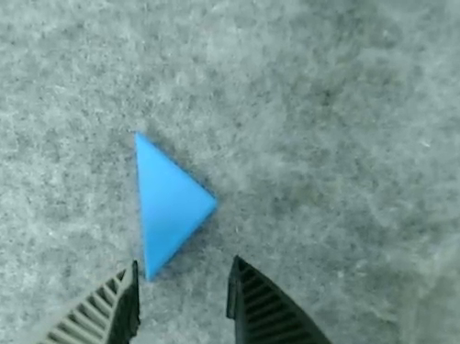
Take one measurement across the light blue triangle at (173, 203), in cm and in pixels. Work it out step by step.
Real span ≈ 2.3 cm
Edge pixels: (140, 206), (216, 200)
Span in pixels = √((216 - 140)² + (206 - 200)²) = 76 px
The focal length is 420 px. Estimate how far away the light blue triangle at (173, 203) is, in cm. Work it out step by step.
Distance from the camera = focal length · real span / span in pixels = 420 · 2.3 / 76 = 12.7 cm
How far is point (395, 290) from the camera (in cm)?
13.5
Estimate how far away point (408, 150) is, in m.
0.133
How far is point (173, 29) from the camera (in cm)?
13.2
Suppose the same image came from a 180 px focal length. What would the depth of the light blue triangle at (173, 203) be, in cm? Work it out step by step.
Distance from the camera = focal length · real span / span in pixels = 180 · 2.3 / 76 = 5.4 cm
